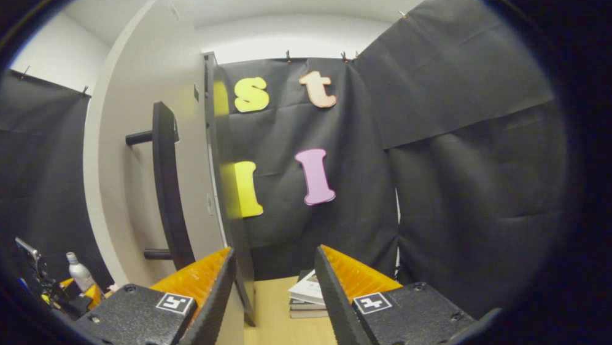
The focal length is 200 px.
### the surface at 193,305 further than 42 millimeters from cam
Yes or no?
yes

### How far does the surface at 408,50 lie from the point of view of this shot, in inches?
30.5 inches

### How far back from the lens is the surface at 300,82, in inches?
46.5 inches

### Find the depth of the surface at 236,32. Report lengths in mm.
1211 millimeters

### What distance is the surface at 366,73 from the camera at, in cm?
114.2 centimeters

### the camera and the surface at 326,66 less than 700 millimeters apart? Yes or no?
no

